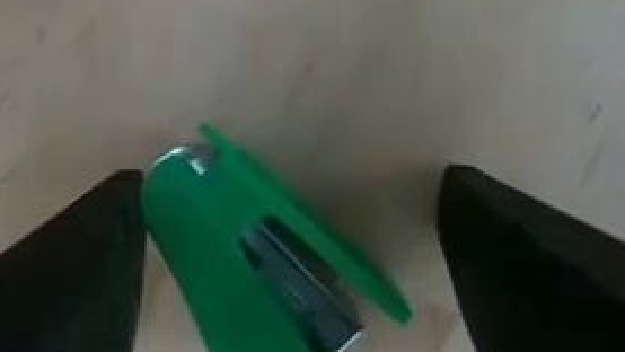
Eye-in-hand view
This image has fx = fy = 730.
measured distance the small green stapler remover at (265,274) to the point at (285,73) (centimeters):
2.9
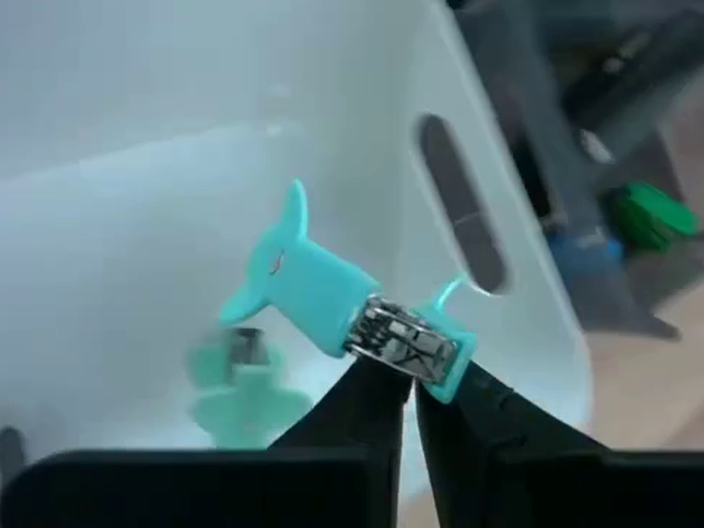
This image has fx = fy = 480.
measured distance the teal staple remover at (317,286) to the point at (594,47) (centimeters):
28.2
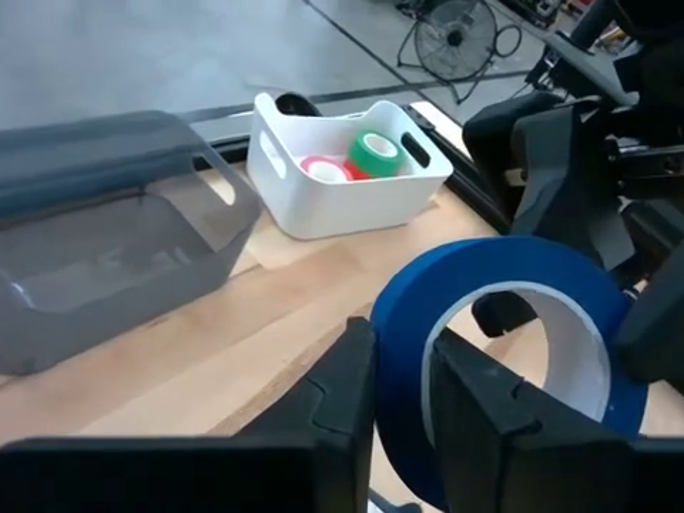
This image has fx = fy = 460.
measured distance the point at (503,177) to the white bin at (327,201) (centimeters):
28.0
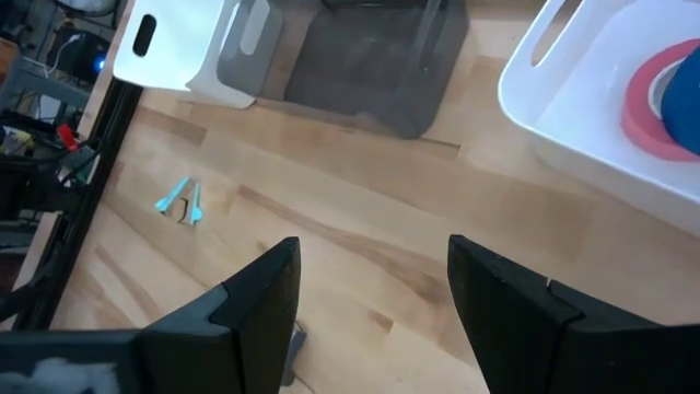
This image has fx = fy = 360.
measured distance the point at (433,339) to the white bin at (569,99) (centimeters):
19.3
